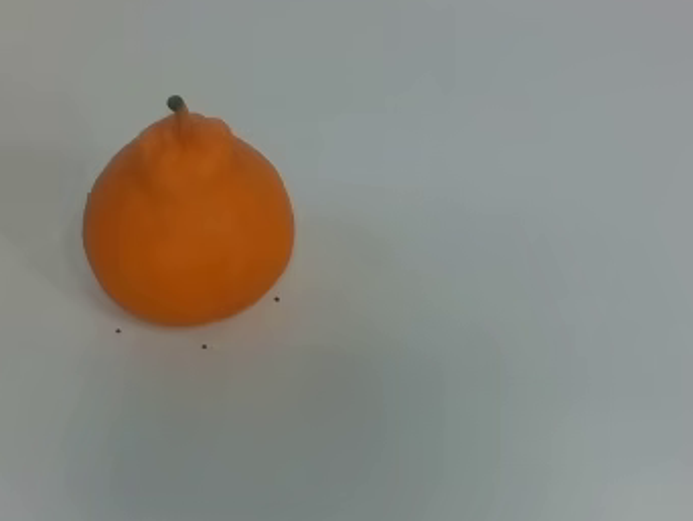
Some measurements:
orange (x, y):
<187, 215>
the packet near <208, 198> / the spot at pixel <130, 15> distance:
Not visible
the spot at pixel <225, 205> camera range:
470 mm
the spot at pixel <142, 240> range from camera:
463 mm
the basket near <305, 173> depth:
Not visible
